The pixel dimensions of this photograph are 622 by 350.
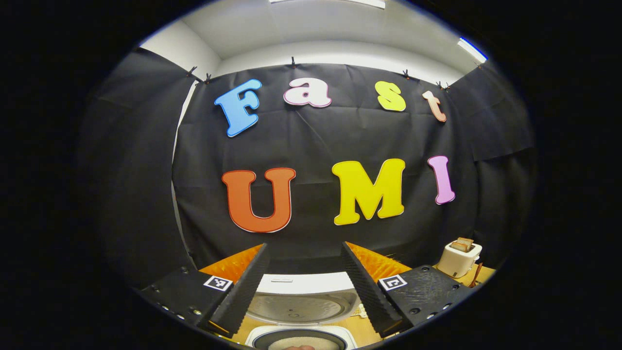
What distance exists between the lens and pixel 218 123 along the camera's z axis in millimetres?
598

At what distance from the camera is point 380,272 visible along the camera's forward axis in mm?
79

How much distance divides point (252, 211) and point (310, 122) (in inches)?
18.81

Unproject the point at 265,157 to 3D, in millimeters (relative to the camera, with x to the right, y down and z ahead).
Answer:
(-180, -91, 600)

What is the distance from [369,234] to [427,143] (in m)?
0.606

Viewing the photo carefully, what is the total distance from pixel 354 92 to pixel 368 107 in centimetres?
12.2

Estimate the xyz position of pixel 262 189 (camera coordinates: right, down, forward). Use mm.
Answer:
(-184, 55, 582)

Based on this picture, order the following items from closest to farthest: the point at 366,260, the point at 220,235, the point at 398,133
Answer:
1. the point at 366,260
2. the point at 220,235
3. the point at 398,133

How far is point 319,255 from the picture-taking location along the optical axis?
0.555 meters

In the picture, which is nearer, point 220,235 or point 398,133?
point 220,235

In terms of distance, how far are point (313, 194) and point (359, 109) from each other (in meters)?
0.504

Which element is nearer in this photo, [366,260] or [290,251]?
[366,260]

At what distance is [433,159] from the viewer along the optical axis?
610 mm

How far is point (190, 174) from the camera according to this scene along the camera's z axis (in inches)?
21.11

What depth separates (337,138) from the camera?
62.4 cm

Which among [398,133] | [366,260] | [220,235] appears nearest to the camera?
[366,260]

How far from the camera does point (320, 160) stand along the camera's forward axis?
610 millimetres

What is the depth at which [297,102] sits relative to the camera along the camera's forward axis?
24.93 inches

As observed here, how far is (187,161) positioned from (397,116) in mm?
1064

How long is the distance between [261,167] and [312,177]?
8.21 inches

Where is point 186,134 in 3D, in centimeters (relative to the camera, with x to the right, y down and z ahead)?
(-59.5, -23.3, 54.8)

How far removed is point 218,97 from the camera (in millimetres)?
609
